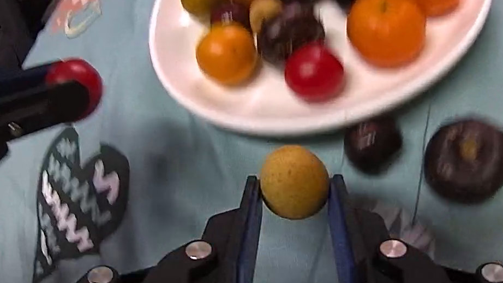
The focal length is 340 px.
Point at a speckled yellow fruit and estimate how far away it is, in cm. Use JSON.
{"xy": [293, 179], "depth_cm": 10.8}
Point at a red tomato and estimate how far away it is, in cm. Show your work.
Position in the image: (315, 73)
Opposite edges: (293, 52), (335, 95)
Apparent span = √((335 − 293)² + (95 − 52)²) = 60 px
Physical span ≈ 3.2 cm
Distance = focal length × physical span ÷ apparent span = 340 × 3.2 ÷ 60 = 18.1 cm
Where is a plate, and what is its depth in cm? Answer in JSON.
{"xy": [263, 107], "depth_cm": 20.1}
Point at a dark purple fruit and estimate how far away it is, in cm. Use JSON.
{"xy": [469, 159], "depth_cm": 13.9}
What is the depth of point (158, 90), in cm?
24.7
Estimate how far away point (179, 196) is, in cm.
19.7
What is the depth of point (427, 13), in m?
0.188
